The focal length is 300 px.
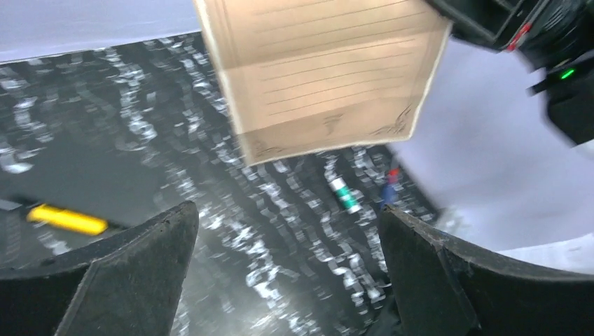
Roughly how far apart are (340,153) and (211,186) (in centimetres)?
33.0

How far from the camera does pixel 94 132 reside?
478mm

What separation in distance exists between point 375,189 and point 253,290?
39.1 cm

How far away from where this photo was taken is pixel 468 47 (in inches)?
25.39

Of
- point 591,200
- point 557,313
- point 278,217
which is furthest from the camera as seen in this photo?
point 591,200

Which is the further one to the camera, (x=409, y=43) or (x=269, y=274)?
(x=269, y=274)

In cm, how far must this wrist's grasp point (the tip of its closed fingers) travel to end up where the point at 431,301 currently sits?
7.6

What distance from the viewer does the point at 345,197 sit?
65.5cm

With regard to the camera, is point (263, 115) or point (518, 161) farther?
point (518, 161)

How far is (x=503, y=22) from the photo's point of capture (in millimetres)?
221

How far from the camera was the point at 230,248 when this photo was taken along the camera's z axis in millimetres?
501

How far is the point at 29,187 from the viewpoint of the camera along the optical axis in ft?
1.316

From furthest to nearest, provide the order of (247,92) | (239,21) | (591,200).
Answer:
(591,200) > (247,92) > (239,21)

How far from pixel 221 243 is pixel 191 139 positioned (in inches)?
7.80

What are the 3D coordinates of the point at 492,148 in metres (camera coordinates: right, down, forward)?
(0.472, -0.052, 0.703)

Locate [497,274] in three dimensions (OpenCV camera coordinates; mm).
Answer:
(45, 23, 66)

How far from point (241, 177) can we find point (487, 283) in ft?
1.716

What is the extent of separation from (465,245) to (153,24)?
67.3cm

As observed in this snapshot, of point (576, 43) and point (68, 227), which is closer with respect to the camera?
point (576, 43)

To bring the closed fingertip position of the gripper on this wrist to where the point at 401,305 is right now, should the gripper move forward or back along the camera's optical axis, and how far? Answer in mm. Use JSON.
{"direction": "back", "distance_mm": 30}

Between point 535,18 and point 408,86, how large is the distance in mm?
97

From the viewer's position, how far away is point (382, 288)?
2.022 ft

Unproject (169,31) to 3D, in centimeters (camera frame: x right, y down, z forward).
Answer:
(-25.7, -29.2, 63.0)

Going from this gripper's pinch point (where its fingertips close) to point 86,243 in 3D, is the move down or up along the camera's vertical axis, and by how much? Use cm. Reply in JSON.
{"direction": "down", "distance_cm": 8.2}

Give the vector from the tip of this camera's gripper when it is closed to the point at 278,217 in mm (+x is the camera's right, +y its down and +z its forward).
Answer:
(-22, 70, 423)

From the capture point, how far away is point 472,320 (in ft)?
0.235

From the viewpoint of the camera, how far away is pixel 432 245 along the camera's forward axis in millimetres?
92
